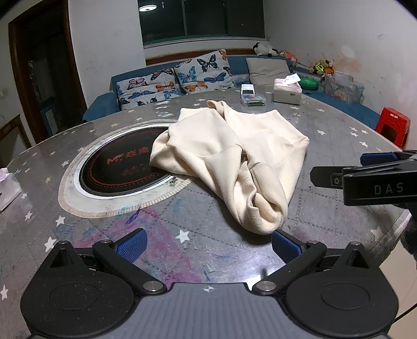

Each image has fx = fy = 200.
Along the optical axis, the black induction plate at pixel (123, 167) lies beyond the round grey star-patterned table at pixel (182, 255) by 5.5 in.
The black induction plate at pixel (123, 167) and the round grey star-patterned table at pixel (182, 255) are 8.5 in apart.
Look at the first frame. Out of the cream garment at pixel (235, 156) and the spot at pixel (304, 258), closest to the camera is the spot at pixel (304, 258).
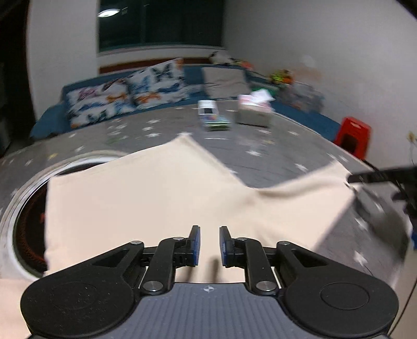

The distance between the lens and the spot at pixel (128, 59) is 76.3 in.
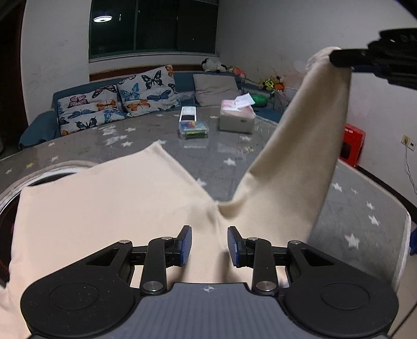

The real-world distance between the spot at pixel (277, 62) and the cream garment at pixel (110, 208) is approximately 100.3 in.
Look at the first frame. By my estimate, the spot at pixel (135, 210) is 9.3 in from the camera.
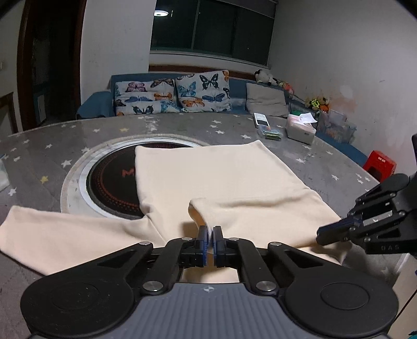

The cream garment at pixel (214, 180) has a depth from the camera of 12.2 in.
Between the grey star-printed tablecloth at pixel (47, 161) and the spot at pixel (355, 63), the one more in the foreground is the grey star-printed tablecloth at pixel (47, 161).
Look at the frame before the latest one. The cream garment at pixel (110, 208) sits 8.7 in from the camera.
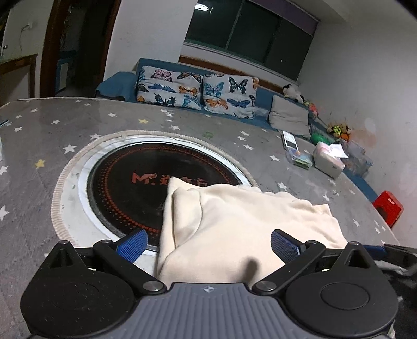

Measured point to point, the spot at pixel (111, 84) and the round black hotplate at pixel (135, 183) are 48.6 in apart.
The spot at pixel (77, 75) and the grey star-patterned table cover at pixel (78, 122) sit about 133.5 in from each other.
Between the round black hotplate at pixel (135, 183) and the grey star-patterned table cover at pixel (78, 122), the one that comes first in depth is the round black hotplate.
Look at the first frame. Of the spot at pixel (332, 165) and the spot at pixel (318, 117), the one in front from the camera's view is the spot at pixel (332, 165).
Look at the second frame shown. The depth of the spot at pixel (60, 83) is 51.5 in.
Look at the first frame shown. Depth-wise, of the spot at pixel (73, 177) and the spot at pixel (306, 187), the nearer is the spot at pixel (306, 187).
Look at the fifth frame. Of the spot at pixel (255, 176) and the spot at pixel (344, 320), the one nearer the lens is the spot at pixel (344, 320).
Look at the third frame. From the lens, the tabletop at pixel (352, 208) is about 9.9 in away.
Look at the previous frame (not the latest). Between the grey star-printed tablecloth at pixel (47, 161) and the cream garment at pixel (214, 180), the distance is 13.8 in.
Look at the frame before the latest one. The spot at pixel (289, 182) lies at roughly 12.9 in from the camera.
